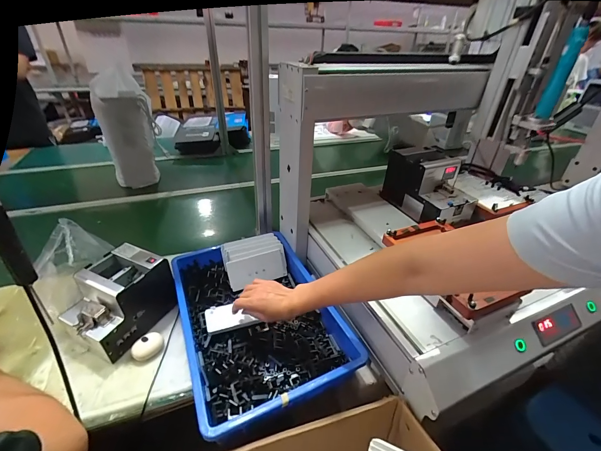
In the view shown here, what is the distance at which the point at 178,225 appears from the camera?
46.89 inches

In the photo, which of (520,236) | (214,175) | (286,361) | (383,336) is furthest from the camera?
(214,175)

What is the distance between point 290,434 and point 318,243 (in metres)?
0.37

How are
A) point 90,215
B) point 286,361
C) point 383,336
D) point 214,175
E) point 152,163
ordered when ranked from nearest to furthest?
1. point 383,336
2. point 286,361
3. point 90,215
4. point 152,163
5. point 214,175

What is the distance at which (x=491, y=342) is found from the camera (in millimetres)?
480

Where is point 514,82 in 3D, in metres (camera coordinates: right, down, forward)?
(0.454, -0.303, 0.619)

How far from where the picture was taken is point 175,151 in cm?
139.2

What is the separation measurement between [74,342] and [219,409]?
0.36 meters

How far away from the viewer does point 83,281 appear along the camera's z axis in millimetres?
568

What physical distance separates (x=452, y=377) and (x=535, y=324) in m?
0.20

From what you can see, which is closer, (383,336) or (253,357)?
(383,336)

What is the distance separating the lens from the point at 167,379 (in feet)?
1.82

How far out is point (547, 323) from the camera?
0.52m

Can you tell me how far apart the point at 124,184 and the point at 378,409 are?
3.889 feet

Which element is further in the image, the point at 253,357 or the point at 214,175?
the point at 214,175

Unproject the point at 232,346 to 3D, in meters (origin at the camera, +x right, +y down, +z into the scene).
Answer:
(-0.136, 0.241, 0.581)

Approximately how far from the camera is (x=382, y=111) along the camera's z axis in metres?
0.63

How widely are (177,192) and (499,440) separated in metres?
1.28

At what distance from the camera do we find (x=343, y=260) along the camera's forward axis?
0.62 m

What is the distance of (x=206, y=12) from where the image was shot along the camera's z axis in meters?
1.19

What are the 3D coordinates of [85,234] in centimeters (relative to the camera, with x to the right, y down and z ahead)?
(-46.5, 1.9, 63.3)

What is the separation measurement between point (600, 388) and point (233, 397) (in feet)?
3.06

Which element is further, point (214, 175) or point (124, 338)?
point (214, 175)
